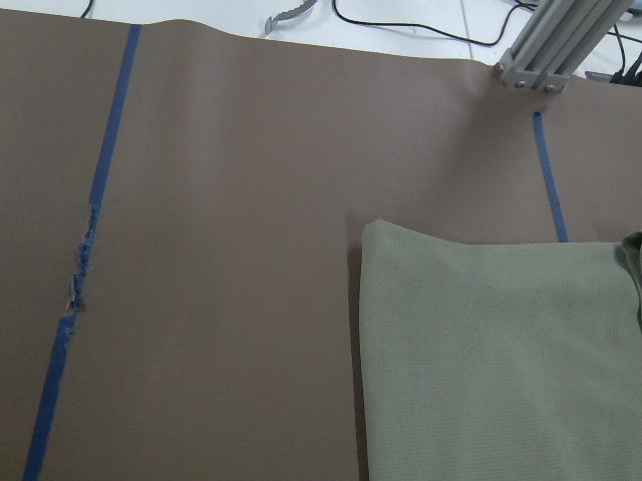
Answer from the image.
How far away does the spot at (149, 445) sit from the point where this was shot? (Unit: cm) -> 29.9
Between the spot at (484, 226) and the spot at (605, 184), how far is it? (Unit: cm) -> 14.5
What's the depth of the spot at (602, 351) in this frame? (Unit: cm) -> 37.5
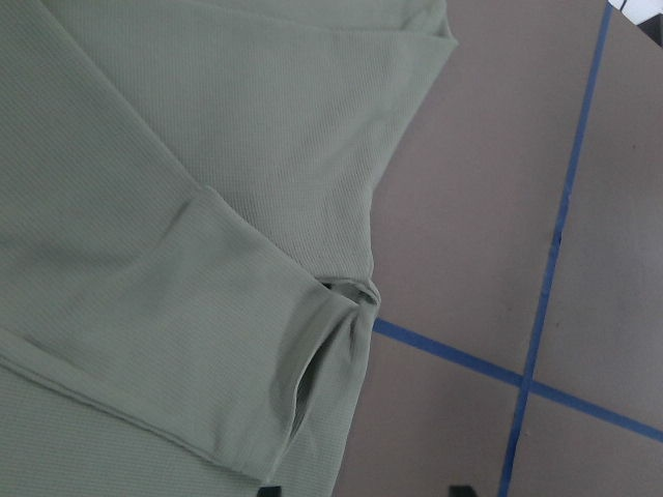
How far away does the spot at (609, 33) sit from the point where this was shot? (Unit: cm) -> 48.3
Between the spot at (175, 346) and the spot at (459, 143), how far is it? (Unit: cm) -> 25.9
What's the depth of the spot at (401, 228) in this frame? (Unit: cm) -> 34.8
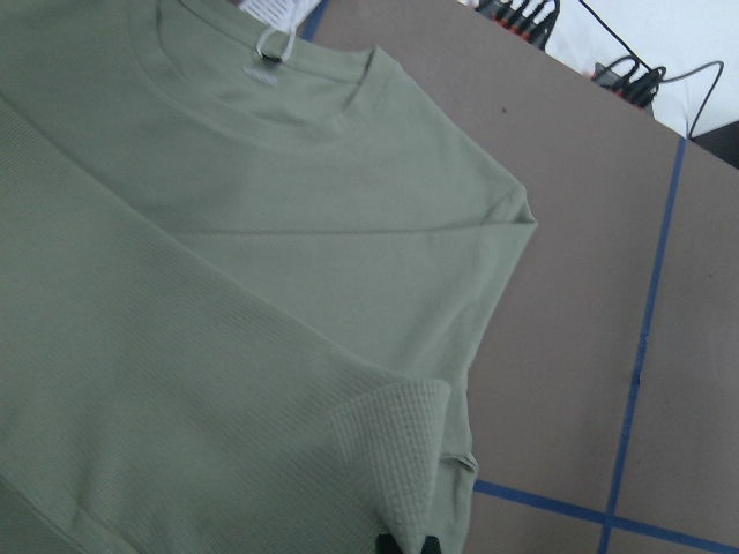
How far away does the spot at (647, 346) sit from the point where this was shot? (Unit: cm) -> 51.9
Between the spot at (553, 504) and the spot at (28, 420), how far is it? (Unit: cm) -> 39.8
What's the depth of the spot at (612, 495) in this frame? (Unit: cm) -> 48.2
